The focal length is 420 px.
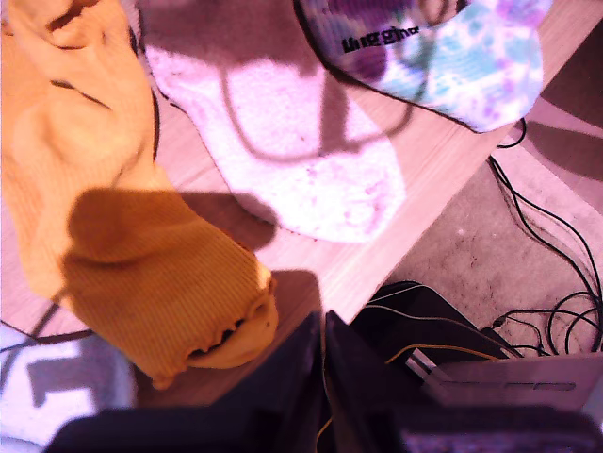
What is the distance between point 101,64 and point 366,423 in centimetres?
20.4

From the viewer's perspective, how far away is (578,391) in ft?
1.43

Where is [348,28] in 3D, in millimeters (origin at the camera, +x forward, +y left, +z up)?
(254, -24, 120)

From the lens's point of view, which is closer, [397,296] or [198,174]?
[198,174]

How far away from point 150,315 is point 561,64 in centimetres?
30.2

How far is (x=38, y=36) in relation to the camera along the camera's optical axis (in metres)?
0.20

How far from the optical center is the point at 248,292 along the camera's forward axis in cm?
18.5

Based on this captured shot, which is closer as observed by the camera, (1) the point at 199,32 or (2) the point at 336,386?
(2) the point at 336,386

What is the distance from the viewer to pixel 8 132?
195 millimetres

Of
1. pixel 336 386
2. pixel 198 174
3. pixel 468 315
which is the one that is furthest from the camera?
pixel 468 315

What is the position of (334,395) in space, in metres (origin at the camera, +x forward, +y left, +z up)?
(0.108, -0.007, -0.041)

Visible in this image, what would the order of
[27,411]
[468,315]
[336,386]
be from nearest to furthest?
[336,386] → [27,411] → [468,315]

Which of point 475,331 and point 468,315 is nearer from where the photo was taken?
point 475,331

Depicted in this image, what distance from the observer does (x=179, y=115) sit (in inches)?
9.37

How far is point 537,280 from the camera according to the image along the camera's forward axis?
1.07m

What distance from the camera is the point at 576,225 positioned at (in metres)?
1.13

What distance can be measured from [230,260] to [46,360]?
8.9cm

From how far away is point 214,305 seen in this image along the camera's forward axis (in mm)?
180

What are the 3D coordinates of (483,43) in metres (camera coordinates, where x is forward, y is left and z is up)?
(0.259, -0.106, 0.114)

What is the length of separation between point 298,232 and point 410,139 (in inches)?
3.62

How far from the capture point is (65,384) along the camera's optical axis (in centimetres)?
18.4

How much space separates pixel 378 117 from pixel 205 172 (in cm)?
10.8

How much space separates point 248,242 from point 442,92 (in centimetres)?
14.3
